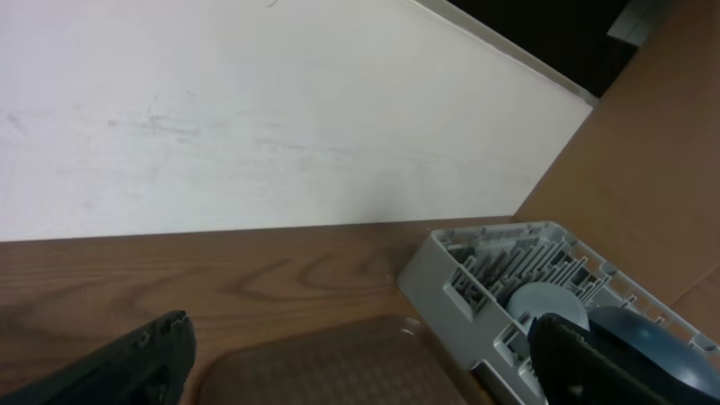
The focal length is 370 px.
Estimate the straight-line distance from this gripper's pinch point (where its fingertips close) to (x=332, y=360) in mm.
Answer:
344

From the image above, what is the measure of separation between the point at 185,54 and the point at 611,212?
0.98 metres

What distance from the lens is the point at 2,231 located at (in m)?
0.36

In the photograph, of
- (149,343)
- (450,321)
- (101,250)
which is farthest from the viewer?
(450,321)

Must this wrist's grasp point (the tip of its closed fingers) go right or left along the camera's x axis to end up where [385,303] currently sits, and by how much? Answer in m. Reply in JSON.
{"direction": "right", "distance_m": 0.033}

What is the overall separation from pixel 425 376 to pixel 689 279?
737 mm

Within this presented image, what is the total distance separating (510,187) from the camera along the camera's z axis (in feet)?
3.14

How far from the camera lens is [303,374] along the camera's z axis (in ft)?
1.24

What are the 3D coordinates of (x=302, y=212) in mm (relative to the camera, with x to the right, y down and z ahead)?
(-97, 15, 584)

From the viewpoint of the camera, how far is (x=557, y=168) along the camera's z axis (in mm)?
1004

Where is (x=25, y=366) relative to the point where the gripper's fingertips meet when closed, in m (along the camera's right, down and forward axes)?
(-0.264, 0.095, 0.190)

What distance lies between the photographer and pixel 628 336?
0.47 meters

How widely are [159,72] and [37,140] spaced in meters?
0.12

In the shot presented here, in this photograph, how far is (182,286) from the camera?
40.8cm

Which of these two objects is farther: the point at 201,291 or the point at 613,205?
the point at 613,205

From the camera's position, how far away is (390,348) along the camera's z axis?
1.506 feet

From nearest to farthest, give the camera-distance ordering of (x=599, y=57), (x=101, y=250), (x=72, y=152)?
(x=72, y=152) < (x=101, y=250) < (x=599, y=57)

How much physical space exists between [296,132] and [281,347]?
0.27m

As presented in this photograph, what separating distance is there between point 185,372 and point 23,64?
1.163 ft

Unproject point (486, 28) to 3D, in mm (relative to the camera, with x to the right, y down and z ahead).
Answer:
(206, -290, 606)

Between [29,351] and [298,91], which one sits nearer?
[29,351]

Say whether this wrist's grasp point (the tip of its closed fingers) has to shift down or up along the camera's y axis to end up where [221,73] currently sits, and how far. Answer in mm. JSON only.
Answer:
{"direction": "up", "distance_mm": 173}

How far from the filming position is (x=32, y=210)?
1.202 feet

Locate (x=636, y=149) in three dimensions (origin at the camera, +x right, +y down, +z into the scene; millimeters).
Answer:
(655, -128, 868)

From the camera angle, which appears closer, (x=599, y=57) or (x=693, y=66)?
(x=693, y=66)

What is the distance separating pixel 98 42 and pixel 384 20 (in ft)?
1.03

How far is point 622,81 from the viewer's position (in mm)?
888
